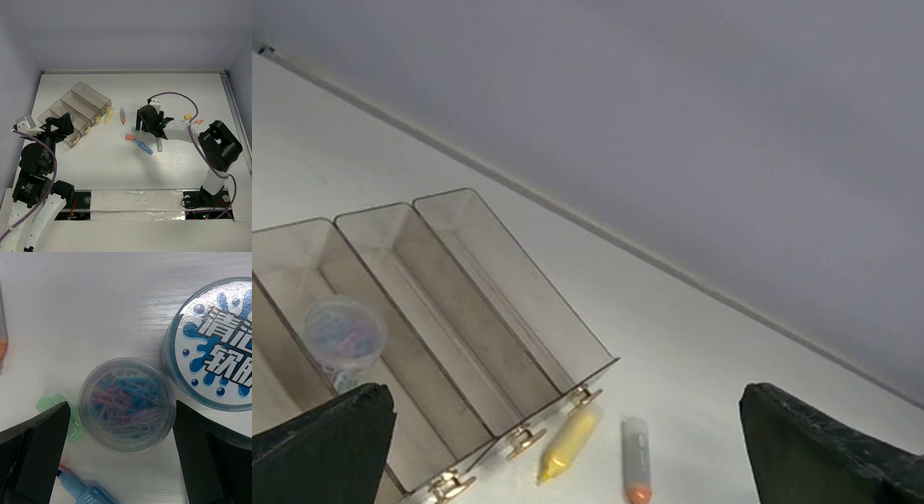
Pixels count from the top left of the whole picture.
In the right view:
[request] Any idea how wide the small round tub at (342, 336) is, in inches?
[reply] 2.3 in
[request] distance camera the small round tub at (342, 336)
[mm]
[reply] 424 mm
